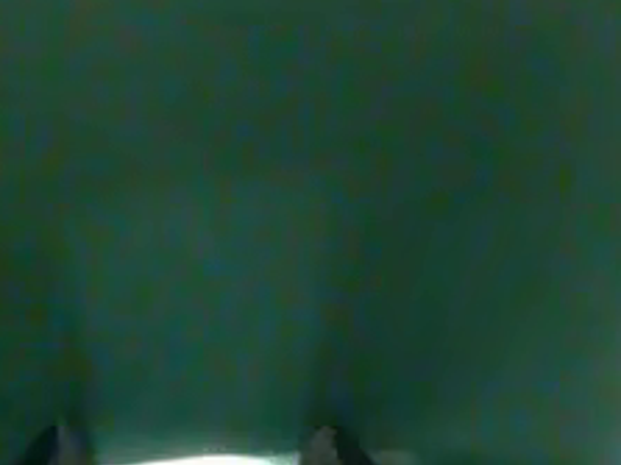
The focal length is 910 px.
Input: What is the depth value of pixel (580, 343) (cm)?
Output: Looks like 11.9 cm.
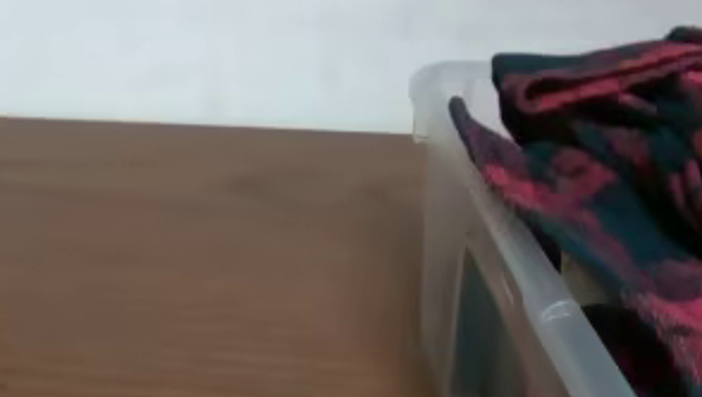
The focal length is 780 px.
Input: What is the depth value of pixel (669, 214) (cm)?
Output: Looks like 24.6 cm.
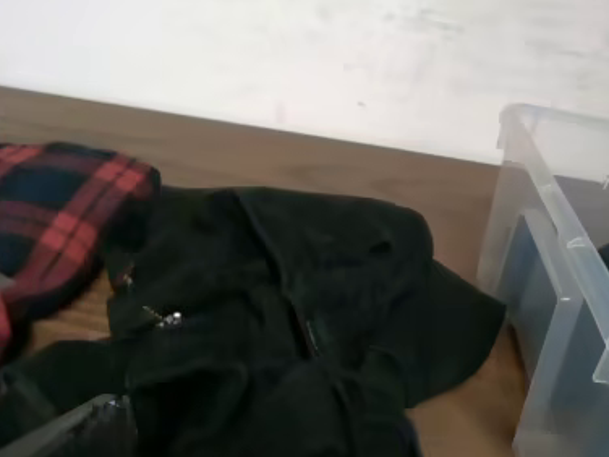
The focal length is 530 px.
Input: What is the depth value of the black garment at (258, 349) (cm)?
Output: Looks like 23.9 cm.
